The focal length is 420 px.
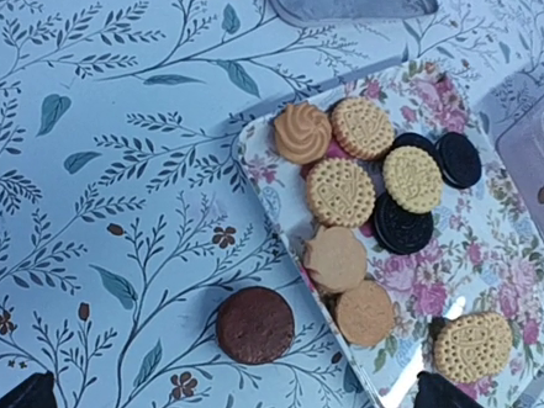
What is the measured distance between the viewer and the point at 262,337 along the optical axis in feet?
0.72

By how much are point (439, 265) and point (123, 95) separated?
248 mm

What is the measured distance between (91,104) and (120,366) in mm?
161

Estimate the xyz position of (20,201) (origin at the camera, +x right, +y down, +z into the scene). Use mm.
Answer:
(-146, -1, 214)

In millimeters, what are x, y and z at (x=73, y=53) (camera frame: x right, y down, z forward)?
(-133, -102, 250)

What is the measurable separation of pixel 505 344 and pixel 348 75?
0.793 feet

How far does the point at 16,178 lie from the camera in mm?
217

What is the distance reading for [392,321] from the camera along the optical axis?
0.841ft

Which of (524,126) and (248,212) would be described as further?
(524,126)

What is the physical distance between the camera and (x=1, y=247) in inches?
8.01

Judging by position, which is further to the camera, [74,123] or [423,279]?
[423,279]

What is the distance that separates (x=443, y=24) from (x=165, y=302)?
374 millimetres

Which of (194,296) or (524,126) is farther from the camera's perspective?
(524,126)

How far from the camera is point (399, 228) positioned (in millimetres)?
273

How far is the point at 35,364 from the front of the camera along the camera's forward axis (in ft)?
0.63

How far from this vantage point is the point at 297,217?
26.4cm

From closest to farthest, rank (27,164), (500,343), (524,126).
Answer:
(27,164)
(500,343)
(524,126)

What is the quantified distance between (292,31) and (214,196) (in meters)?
0.15

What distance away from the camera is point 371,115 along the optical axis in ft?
0.96

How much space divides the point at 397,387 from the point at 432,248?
101mm

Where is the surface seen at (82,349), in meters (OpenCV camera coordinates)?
(-0.102, 0.080, 0.204)

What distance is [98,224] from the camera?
226 millimetres

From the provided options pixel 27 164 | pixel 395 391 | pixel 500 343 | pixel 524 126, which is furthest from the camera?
pixel 524 126
